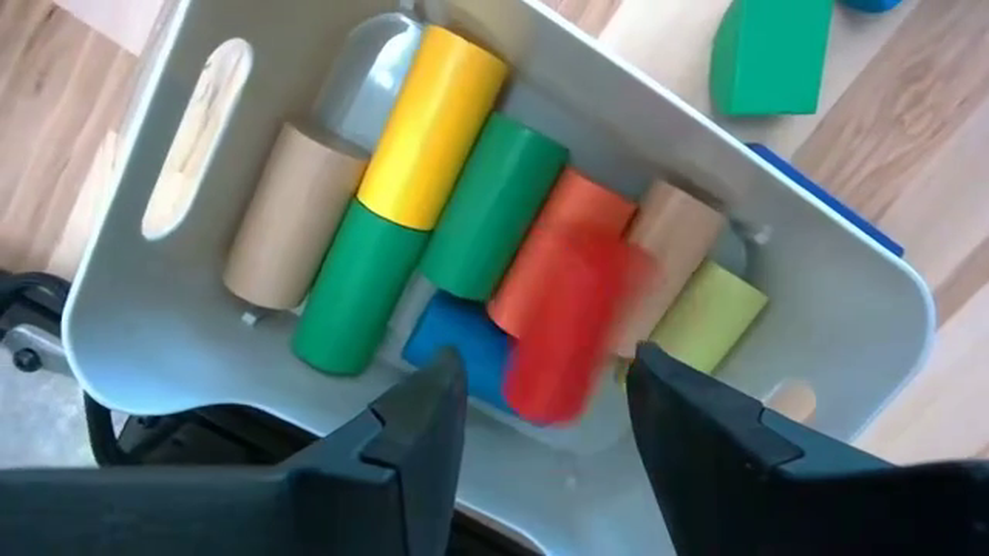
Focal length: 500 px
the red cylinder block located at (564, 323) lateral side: right
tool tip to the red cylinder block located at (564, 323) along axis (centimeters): 4.9
